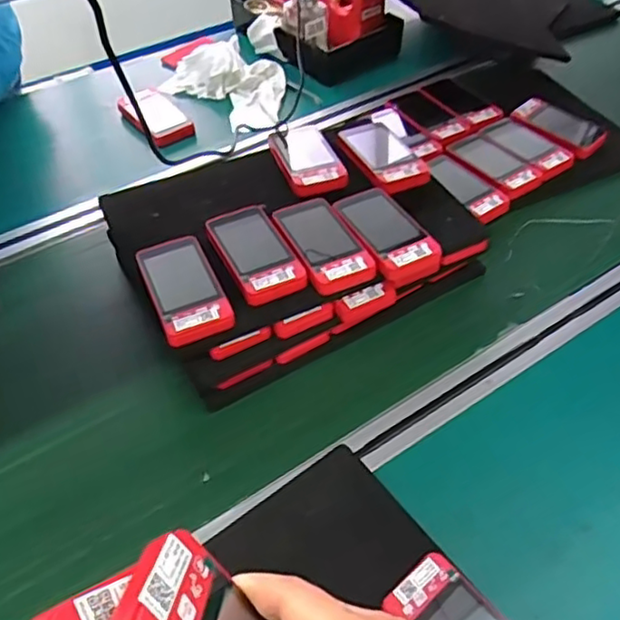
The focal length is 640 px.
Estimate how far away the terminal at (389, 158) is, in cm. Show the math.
Edges: (351, 128), (417, 187)
Real size ≈ 10.0 cm
Size in the image = √((417 − 351)² + (187 − 128)²) = 89 px
Distance from the camera = focal length × real size / size in the image = 640 × 10.0 / 89 = 71.9 cm
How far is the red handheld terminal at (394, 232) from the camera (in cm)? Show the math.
Edges: (362, 191), (425, 278)
Real size ≈ 10.9 cm
Size in the image = √((425 − 362)² + (278 − 191)²) = 107 px
Distance from the camera = focal length × real size / size in the image = 640 × 10.9 / 107 = 65.2 cm
